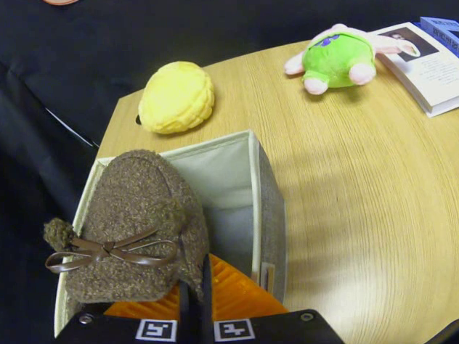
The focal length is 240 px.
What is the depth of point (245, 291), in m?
0.095
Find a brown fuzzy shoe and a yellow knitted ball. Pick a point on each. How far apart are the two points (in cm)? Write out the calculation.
Brown fuzzy shoe: at (140, 248), depth ~ 11.8 cm
Yellow knitted ball: at (179, 97), depth ~ 41.7 cm
Gap in the image plane ~ 18.4 cm
Depth gap = 41.7 - 11.8 = 29.9 cm
Straight-line distance = sqrt(gap in the image plane**2 + depth gap**2) = sqrt(18.4**2 + 29.9**2) = 35.1 cm
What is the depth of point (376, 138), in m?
0.292
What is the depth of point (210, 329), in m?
0.064
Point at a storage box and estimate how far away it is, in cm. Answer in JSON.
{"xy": [224, 166], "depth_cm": 23.0}
